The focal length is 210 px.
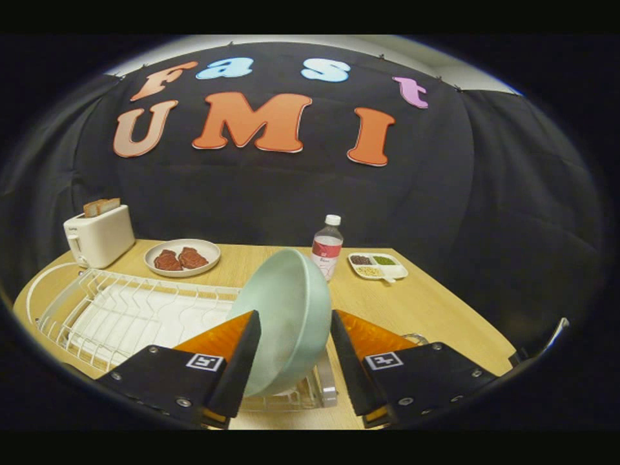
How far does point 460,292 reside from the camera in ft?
2.558

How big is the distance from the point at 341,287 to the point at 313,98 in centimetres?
64.5

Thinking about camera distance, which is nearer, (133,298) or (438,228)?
(133,298)

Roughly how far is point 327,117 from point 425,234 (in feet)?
2.125

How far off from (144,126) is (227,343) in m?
0.795

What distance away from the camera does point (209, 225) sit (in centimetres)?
64.1

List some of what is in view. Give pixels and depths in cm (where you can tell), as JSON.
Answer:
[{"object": "bottle", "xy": [327, 245], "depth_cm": 43.5}, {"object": "small divided tray", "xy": [378, 265], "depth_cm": 58.3}, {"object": "toaster", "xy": [99, 235]}, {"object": "counter", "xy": [432, 310], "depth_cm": 39.4}, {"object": "white wire dish rack", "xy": [128, 310]}]

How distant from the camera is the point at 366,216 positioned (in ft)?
2.407

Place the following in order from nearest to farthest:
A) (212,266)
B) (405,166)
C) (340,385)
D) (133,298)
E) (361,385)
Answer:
(361,385), (340,385), (133,298), (212,266), (405,166)

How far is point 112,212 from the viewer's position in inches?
14.06

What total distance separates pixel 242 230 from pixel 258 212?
0.086m

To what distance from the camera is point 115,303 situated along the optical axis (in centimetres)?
24.0

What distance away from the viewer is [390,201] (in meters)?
0.730

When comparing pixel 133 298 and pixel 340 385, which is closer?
pixel 340 385

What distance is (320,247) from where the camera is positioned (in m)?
0.443

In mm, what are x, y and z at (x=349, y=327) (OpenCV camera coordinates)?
(24, 63, 111)

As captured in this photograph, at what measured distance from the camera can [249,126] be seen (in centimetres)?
55.2

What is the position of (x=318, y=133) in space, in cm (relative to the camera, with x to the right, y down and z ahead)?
(3.5, -35.8, 59.9)
